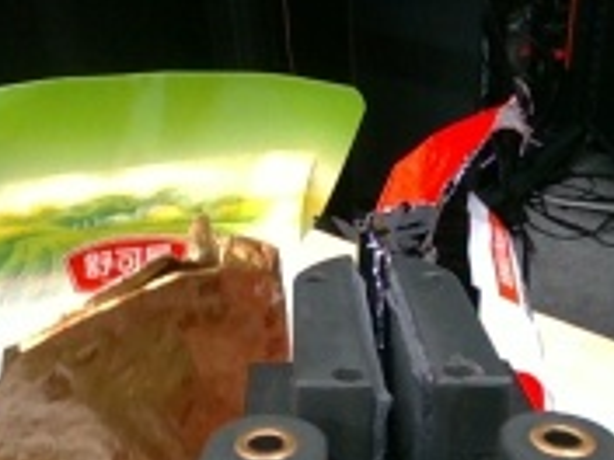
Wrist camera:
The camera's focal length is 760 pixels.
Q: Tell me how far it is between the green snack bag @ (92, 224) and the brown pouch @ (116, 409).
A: Around 3.8 in, point to point.
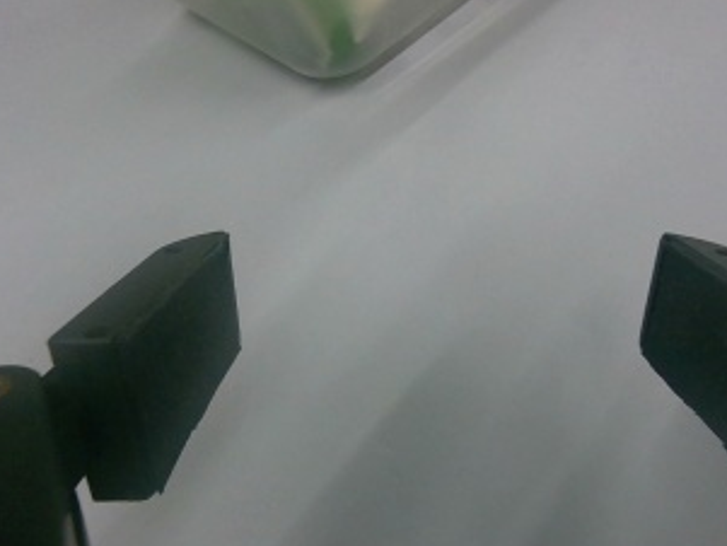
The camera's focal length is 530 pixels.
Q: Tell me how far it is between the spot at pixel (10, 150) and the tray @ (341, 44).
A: Around 6.0 in, point to point.
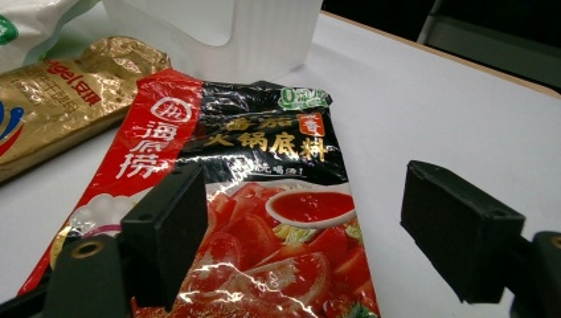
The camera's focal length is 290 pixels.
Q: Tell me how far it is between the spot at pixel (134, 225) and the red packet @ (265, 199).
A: Around 3.3 in, point to point.
